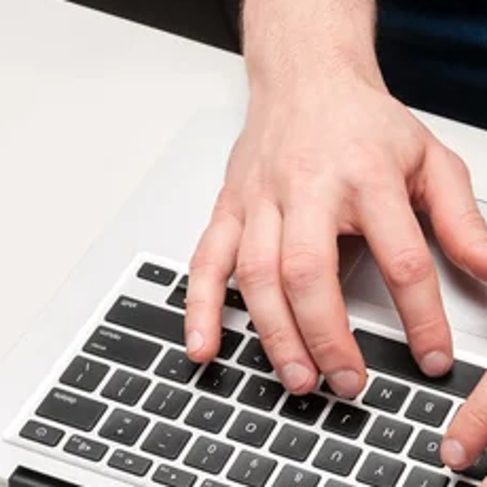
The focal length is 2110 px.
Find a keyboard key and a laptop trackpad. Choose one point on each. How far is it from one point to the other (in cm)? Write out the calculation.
Keyboard key: pixel (121, 348), depth: about 77.5 cm
Laptop trackpad: pixel (473, 293), depth: about 80.6 cm
Gap across the image: about 13.0 cm
Depth gap = 80.6 - 77.5 = 3.1 cm
Straight-line distance = sqrt(gap across the image^2 + depth gap^2) = sqrt(13.0^2 + 3.1^2) = 13.4 cm
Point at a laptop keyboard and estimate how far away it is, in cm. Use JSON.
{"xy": [367, 466], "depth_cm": 74.1}
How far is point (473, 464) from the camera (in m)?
0.746
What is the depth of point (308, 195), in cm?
80.8
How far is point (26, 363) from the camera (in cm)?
77.2
